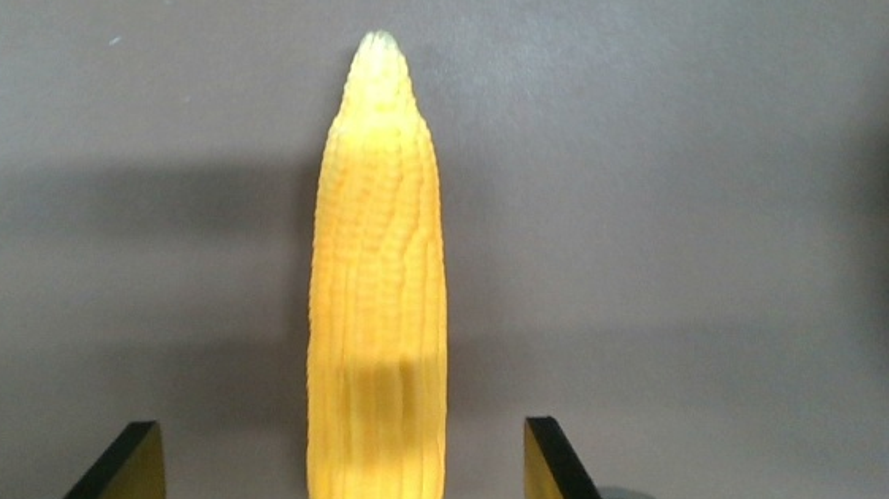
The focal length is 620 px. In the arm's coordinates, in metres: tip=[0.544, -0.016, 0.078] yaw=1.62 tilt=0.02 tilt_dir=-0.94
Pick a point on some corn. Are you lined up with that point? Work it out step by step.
Corn: pixel (377, 330)
Going straight down, the gripper lands at: (353, 375)
Offset right in the image ≈ 0.008 m
Offset up in the image ≈ 0.015 m
Image right, in the arm's axes = (cos(yaw), sin(yaw)) = (cos(1.62), sin(1.62)) = (-0.049, 0.999)
Image up, in the arm's axes = (-sin(yaw), cos(yaw)) = (-0.999, -0.049)
Move = offset right × image right + offset up × image up = 0.008 × (-0.049, 0.999) + 0.015 × (-0.999, -0.049) = (-0.015, 0.007) m
New position = tip + move = (0.544, -0.016) + (-0.015, 0.007) = (0.529, -0.009) m
Length of the move = √((-0.015)² + 0.007²) = 0.017 m
Lined up (within 0.02 m)? 0.017 < 0.02, so yes
